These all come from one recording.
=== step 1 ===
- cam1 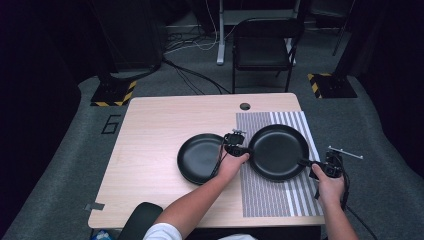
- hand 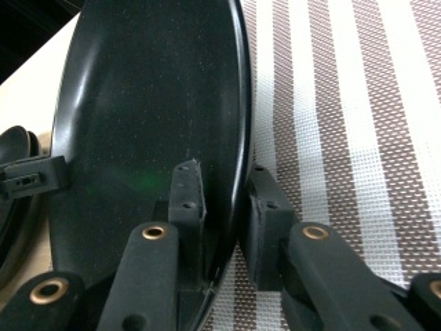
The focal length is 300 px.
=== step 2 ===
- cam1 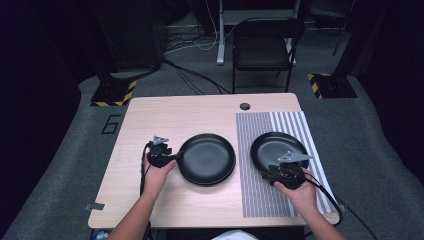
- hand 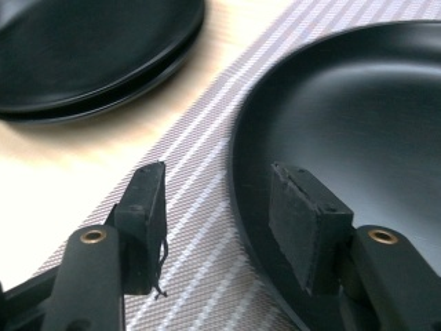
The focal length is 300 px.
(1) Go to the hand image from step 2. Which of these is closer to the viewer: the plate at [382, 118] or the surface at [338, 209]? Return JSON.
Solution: {"result": "surface at [338, 209]"}
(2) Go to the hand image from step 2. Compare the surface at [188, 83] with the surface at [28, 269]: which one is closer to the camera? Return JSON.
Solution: {"result": "surface at [28, 269]"}
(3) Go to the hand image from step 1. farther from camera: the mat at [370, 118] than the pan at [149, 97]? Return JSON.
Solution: {"result": false}
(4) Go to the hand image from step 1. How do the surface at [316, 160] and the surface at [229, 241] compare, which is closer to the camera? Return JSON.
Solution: {"result": "surface at [229, 241]"}
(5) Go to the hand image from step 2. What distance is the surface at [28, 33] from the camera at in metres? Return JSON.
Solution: {"result_m": 0.258}
